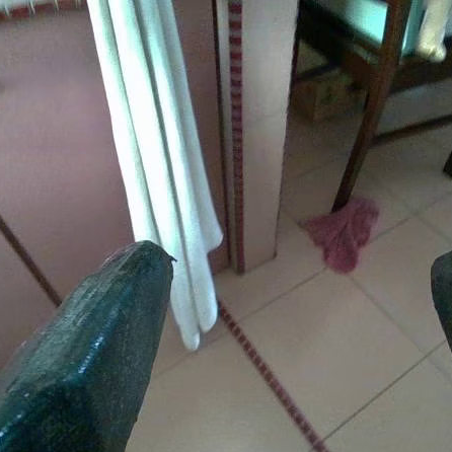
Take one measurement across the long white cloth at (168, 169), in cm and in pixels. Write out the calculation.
True size ≈ 10.8 cm
Endpoints: (123, 179), (202, 162)
Apparent size = √((202 - 123)² + (179 - 162)²) = 81 px
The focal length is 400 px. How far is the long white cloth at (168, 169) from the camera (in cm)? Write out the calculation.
Distance from the camera = focal length × true size / apparent size = 400 × 10.8 / 81 = 53.3 cm
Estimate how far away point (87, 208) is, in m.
0.612
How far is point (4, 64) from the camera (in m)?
0.411
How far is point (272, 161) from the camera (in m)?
0.780
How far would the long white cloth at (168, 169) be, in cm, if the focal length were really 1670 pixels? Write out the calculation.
Distance from the camera = focal length × true size / apparent size = 1670 × 10.8 / 81 = 222.7 cm
